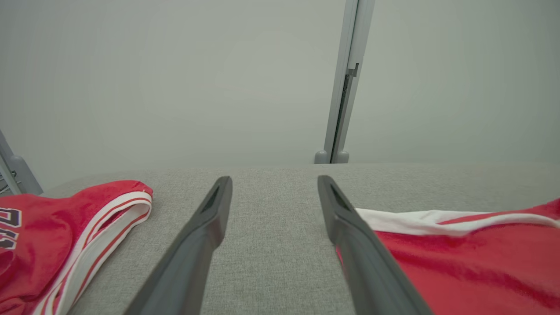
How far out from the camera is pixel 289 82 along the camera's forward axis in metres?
0.611

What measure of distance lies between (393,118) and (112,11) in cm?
80.3

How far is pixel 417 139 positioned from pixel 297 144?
41.0 cm

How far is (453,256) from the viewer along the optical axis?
18.6cm

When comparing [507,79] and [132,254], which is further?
[507,79]

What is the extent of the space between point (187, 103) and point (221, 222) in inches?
23.99

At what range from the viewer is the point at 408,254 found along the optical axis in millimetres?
187

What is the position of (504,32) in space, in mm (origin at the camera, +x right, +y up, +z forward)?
(634, 355, 579)

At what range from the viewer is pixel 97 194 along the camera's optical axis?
8.50 inches

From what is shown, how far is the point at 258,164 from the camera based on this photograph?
72.8 centimetres

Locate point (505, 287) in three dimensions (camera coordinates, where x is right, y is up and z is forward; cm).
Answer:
(18.9, -10.8, 16.3)

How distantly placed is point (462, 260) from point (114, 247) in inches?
12.53

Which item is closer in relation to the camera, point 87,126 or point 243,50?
point 243,50

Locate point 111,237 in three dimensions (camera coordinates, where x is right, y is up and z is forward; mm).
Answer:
(-157, -75, 193)

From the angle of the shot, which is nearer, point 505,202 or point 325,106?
point 505,202

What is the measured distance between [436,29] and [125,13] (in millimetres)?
784

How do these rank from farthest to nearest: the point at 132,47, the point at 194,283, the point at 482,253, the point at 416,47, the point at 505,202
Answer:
the point at 416,47 > the point at 132,47 > the point at 505,202 > the point at 482,253 > the point at 194,283

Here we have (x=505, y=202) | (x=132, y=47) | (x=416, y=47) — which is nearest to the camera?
(x=505, y=202)

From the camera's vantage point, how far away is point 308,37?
561 millimetres

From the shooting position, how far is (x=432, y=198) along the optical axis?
283 millimetres

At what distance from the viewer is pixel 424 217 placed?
0.225 meters

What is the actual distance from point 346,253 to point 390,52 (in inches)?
26.28

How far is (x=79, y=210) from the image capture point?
0.655 feet
